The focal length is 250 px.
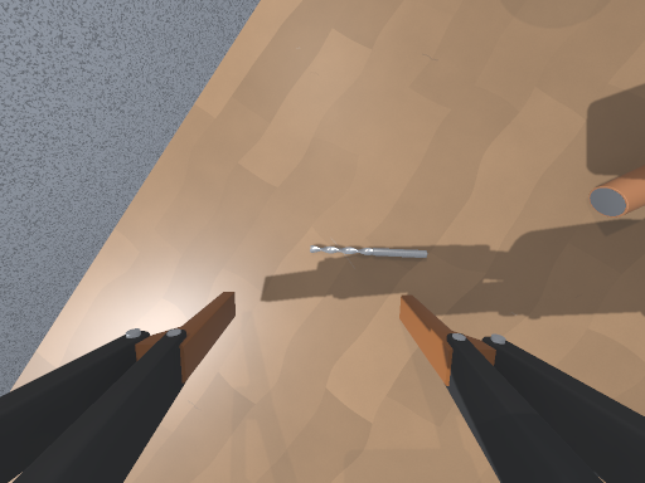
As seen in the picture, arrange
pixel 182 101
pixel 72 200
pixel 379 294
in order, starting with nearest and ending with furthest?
pixel 379 294, pixel 72 200, pixel 182 101

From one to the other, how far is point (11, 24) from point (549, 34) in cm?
53.3

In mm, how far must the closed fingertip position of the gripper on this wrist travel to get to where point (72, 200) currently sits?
561

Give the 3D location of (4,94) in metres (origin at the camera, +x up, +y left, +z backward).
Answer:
(0.186, 0.403, -0.317)

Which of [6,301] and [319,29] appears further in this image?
[6,301]

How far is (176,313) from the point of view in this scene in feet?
0.56

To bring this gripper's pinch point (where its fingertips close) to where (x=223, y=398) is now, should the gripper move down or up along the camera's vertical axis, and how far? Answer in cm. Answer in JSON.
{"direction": "down", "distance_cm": 6.5}

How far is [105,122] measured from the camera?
42.9 centimetres

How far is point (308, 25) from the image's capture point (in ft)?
0.55

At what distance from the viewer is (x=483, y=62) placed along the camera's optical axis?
15.1cm

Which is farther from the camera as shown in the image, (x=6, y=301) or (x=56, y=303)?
(x=56, y=303)

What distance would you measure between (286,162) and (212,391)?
159mm

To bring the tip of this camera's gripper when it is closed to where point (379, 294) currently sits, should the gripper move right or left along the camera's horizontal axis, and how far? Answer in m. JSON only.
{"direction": "right", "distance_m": 0.038}

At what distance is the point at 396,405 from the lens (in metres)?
0.15

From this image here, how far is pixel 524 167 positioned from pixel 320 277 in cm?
13.6

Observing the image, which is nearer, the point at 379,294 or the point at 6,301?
the point at 379,294

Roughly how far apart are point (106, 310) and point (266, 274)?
4.76 inches

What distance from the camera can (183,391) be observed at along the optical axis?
0.17 metres

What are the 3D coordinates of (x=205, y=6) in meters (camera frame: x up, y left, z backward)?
(0.430, 0.213, -0.457)

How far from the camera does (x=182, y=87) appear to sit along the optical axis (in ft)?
1.66

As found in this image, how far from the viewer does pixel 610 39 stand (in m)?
0.14

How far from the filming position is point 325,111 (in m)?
0.16

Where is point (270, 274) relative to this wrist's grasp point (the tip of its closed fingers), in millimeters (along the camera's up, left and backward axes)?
(16, 31, -16)

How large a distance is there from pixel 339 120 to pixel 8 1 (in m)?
0.43

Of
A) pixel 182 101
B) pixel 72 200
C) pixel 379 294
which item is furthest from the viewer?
pixel 182 101

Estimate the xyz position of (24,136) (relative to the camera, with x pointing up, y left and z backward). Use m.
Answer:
(0.149, 0.423, -0.355)
